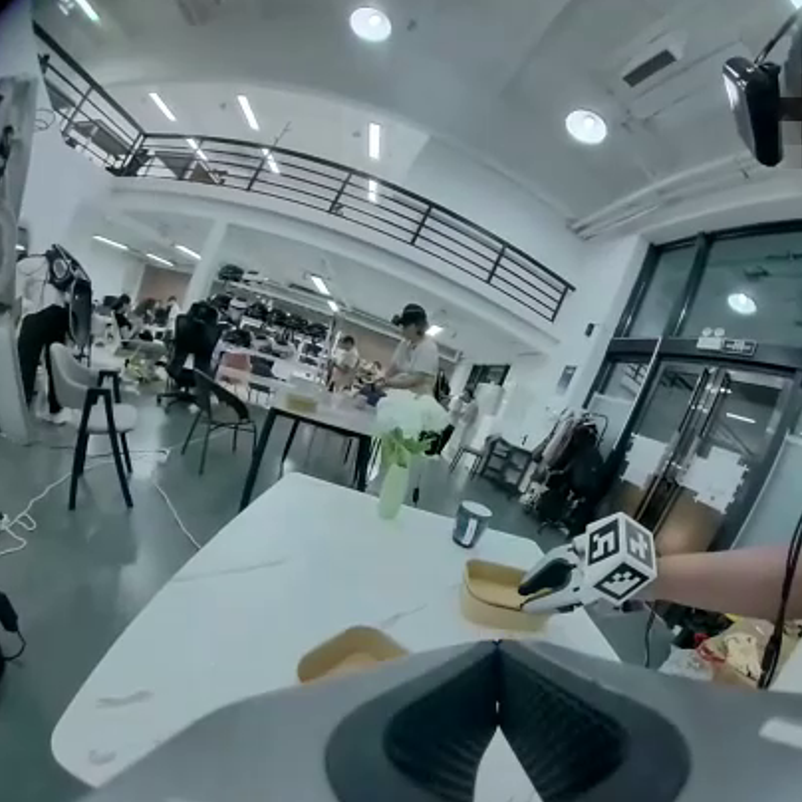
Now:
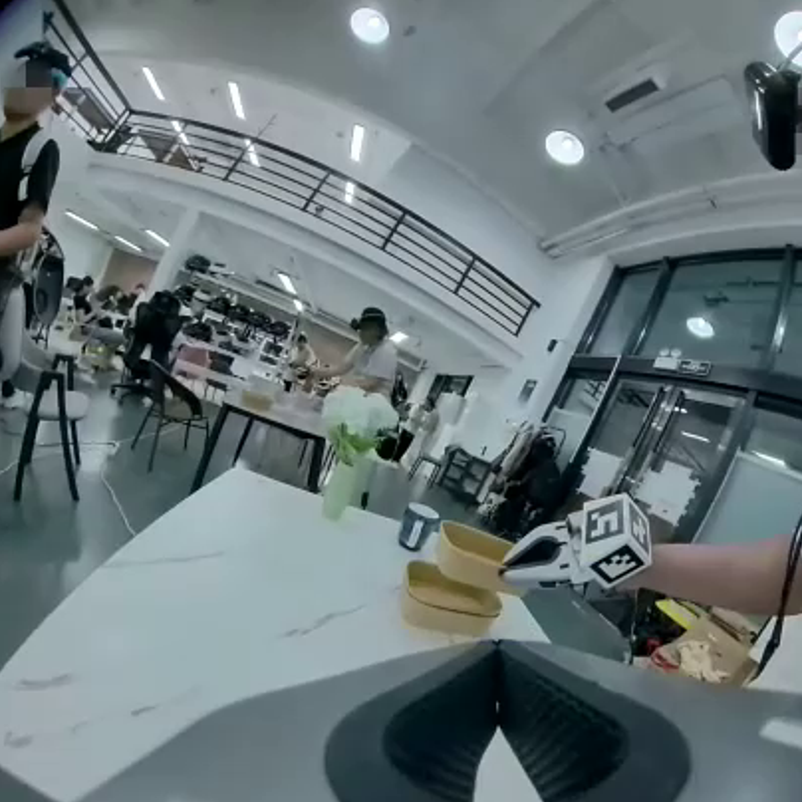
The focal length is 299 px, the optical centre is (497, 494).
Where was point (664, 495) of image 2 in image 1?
[711, 481]
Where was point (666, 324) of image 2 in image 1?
[706, 302]
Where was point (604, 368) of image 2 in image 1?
[644, 350]
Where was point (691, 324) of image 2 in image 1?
[733, 301]
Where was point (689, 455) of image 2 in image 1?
[736, 439]
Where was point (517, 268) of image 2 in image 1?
[548, 253]
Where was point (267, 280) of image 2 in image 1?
[300, 284]
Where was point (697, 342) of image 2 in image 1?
[740, 319]
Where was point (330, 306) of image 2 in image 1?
[364, 304]
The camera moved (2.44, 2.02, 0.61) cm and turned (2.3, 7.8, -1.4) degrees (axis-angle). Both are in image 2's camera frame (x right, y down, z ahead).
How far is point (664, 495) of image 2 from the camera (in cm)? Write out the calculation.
In image 1: (711, 481)
Lens distortion: too large to triangulate
Depth ≈ 270.4 cm
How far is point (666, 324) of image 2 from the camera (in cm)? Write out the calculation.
In image 1: (706, 302)
Lens distortion: too large to triangulate
Depth ≈ 309.6 cm
